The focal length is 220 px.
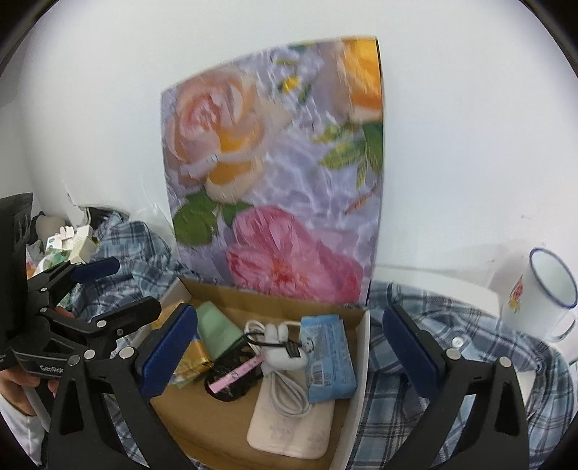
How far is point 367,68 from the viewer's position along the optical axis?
0.14 meters

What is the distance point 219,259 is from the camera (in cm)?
30.5

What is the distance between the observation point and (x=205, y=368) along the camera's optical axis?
185 millimetres

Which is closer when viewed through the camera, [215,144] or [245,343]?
[245,343]

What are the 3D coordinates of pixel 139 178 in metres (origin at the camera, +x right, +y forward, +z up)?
(-0.310, 0.373, 0.131)

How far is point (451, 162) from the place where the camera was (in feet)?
0.64

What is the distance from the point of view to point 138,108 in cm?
27.2

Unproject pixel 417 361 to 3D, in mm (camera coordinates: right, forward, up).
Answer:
(51, 68, -47)

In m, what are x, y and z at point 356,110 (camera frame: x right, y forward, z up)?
(0.060, 0.167, 0.117)

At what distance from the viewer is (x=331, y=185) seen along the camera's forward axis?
8.05 inches

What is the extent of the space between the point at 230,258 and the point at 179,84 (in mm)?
261

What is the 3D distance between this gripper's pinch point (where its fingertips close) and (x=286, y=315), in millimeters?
121

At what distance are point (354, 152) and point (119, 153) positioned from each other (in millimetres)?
473

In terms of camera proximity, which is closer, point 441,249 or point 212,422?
point 212,422

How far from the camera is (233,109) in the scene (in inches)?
8.28

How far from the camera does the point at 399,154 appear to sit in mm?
214

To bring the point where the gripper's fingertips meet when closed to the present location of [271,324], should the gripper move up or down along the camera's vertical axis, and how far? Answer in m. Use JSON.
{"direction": "down", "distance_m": 0.042}

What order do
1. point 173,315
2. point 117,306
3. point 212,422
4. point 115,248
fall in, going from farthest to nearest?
point 115,248 > point 117,306 > point 212,422 > point 173,315

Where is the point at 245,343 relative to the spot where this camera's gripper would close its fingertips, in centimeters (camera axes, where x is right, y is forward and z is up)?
(-4.6, 7.9, -6.7)

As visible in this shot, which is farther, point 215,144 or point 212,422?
point 215,144

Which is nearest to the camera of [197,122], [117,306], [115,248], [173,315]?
[173,315]

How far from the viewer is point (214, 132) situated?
231mm

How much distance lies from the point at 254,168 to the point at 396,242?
0.688 feet

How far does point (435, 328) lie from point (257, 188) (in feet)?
0.80

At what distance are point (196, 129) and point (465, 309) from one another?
0.39 meters

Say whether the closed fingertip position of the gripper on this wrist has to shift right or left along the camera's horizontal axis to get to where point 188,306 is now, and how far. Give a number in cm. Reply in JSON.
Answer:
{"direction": "left", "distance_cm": 5.2}

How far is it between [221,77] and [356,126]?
0.17 m
